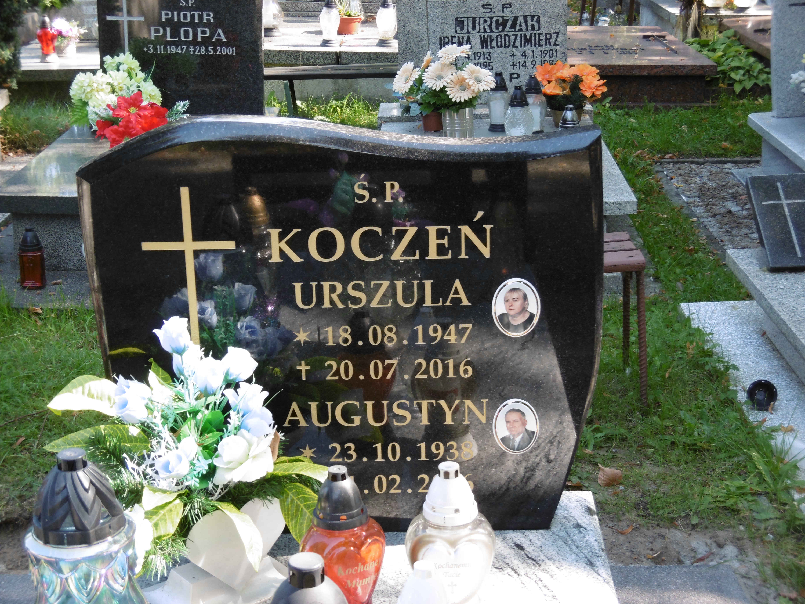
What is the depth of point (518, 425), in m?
2.950
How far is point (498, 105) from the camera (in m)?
6.705
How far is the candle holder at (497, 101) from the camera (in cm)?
674.8
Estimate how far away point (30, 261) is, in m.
5.707
